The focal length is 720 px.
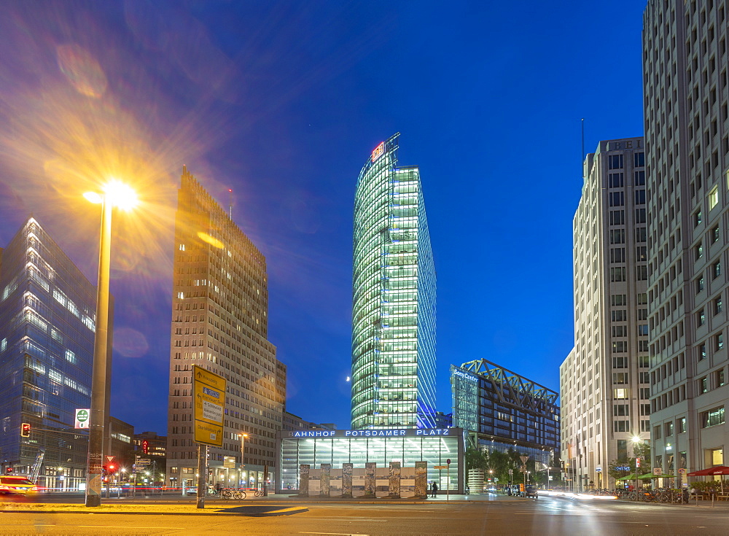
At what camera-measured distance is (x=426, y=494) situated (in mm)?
63969

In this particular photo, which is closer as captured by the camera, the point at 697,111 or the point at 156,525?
the point at 156,525

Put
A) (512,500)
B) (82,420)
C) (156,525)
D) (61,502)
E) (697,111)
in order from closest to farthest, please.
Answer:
(156,525)
(82,420)
(61,502)
(512,500)
(697,111)

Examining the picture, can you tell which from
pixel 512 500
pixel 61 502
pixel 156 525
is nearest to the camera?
pixel 156 525

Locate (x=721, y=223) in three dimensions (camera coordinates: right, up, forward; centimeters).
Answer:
(3381, 421, 6869)

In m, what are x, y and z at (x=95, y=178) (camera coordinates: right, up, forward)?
(-13.52, 4.50, 36.38)

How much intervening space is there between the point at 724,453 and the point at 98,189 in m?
60.4

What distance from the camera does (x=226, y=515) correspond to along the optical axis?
29.6 metres

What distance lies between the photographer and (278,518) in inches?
1107

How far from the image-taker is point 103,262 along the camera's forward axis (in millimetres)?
34812

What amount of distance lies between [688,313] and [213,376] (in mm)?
59646

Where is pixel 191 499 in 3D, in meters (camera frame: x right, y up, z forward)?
(-14.12, -18.91, 59.12)

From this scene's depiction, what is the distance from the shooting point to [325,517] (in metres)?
28.7

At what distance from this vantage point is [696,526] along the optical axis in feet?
81.1

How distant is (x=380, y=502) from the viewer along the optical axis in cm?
5231

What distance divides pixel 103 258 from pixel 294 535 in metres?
20.8

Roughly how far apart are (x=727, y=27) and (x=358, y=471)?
54181 mm

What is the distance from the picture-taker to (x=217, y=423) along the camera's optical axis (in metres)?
36.8

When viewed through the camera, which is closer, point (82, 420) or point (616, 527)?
point (616, 527)

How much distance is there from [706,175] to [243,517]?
63.2m

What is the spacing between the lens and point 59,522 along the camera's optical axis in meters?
22.7

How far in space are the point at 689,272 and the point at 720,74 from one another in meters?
21.0

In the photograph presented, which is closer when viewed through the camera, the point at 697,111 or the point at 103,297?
the point at 103,297
